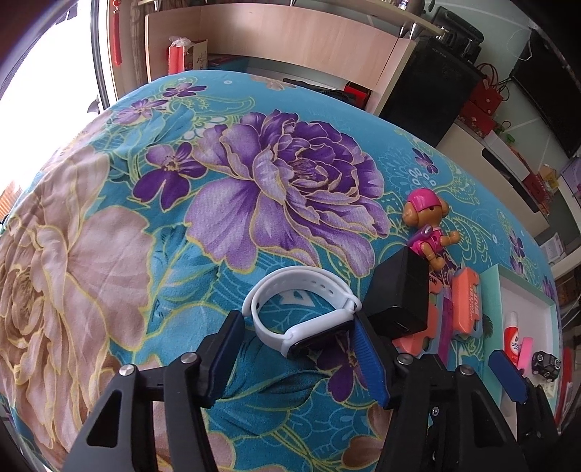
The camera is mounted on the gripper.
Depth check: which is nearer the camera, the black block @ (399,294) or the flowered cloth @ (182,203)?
The black block is in front.
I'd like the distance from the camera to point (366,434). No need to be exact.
Approximately 0.10 meters.
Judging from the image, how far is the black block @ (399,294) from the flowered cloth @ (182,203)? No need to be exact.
Roughly 0.16 meters in a straight line.
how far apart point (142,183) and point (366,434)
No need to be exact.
The distance is about 0.25 meters.
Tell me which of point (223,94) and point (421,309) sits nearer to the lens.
That's point (421,309).
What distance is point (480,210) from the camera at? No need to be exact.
Close to 0.25 meters.
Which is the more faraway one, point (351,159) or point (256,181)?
Farther: point (351,159)
